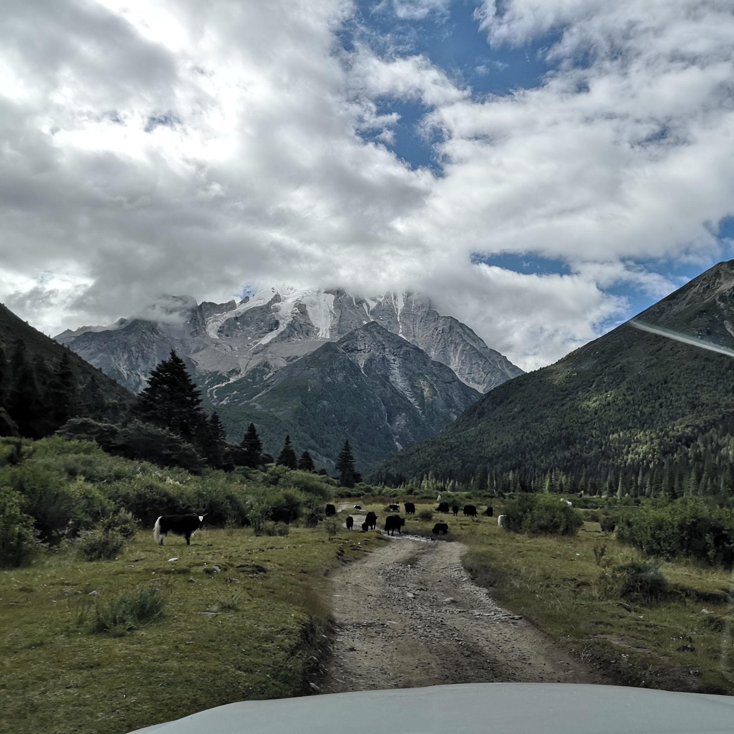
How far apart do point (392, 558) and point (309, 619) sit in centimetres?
1481

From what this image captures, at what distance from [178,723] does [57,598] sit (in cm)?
829

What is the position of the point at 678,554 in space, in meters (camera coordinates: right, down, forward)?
(13.53, 8.16, 21.88)

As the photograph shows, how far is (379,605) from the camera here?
14273 mm

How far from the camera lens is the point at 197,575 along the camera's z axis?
546 inches

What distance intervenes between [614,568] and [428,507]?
5023cm

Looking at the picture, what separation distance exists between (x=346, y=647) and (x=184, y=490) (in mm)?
19698

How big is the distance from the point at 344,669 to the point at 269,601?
3.37 meters

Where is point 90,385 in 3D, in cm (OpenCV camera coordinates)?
(-4259, 280, 7756)

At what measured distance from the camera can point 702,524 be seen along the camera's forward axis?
21.4m

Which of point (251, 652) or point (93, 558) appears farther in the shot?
point (93, 558)

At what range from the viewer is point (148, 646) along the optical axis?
807 centimetres

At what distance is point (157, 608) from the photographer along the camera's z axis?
9.74 metres

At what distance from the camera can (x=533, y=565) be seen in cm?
1956

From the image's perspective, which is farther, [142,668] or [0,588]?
[0,588]

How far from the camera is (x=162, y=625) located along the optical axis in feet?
30.4

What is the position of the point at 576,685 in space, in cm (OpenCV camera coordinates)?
(230, 351, 554)

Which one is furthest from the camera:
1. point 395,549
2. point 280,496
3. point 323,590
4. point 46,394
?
point 46,394

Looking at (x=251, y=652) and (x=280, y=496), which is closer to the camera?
(x=251, y=652)

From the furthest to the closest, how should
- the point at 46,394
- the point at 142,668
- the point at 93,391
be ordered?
1. the point at 93,391
2. the point at 46,394
3. the point at 142,668

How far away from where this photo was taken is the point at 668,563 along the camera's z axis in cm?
2128

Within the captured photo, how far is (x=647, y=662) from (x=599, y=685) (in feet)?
16.3

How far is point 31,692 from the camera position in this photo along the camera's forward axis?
247 inches
